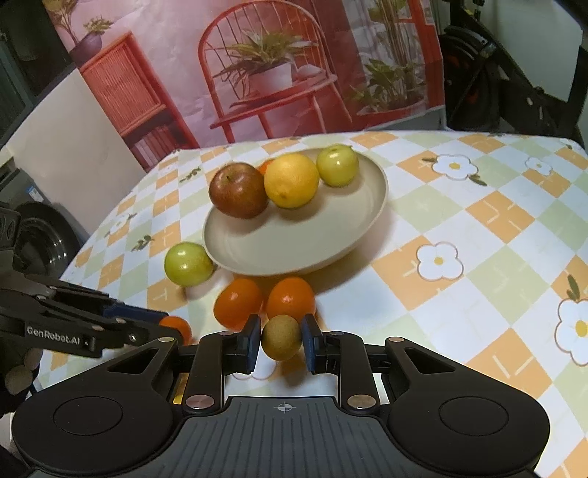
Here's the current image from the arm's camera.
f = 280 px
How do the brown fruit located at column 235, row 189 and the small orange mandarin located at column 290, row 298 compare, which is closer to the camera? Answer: The small orange mandarin.
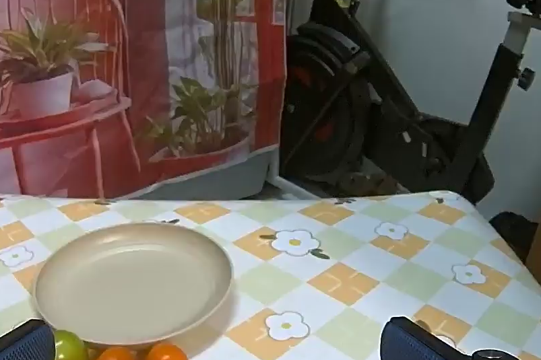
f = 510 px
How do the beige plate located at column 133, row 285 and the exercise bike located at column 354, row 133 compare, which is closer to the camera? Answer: The beige plate.
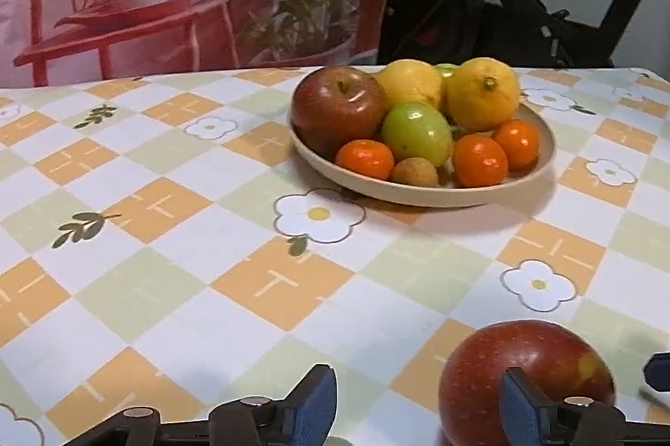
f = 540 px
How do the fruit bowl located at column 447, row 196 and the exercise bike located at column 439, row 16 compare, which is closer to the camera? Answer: The fruit bowl.
